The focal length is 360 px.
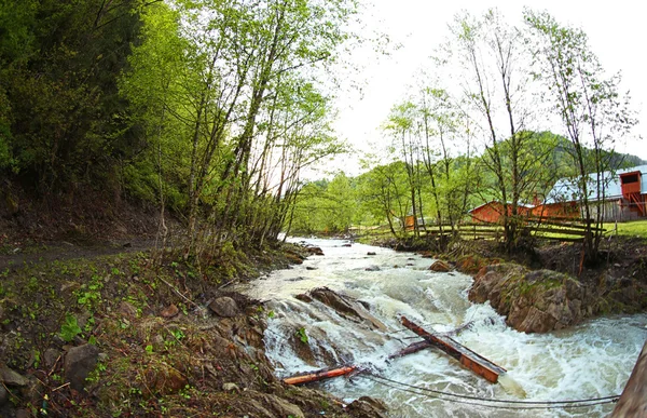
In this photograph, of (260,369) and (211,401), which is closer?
(211,401)

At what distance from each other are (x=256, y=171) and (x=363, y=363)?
31.6ft

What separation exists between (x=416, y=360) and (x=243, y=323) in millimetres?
4129

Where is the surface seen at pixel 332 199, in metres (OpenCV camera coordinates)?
(0.46, -0.49, 18.27)

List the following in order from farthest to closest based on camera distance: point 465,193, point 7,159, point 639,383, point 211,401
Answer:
point 465,193, point 7,159, point 211,401, point 639,383

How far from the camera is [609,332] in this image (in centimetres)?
974

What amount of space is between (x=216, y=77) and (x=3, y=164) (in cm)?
547

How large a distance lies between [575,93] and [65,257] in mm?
16538

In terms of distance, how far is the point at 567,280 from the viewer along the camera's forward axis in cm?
1124

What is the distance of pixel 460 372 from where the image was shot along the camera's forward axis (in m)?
7.81

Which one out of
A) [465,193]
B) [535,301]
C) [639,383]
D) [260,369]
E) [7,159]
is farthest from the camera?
[465,193]

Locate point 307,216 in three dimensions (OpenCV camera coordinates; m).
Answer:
(-1.01, 0.49, 23.30)

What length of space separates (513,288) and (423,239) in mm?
14965

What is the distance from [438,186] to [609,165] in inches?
397

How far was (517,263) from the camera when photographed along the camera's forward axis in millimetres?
15969

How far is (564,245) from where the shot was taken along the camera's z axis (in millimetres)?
15039

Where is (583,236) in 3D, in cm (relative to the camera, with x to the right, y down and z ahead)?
(986, 102, 1368)

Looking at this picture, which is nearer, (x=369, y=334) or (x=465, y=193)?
(x=369, y=334)

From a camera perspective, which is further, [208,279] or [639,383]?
[208,279]

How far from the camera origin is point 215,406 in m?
4.67

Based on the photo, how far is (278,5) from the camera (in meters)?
9.45

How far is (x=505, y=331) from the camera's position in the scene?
1041 cm

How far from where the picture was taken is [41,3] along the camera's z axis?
31.5 feet
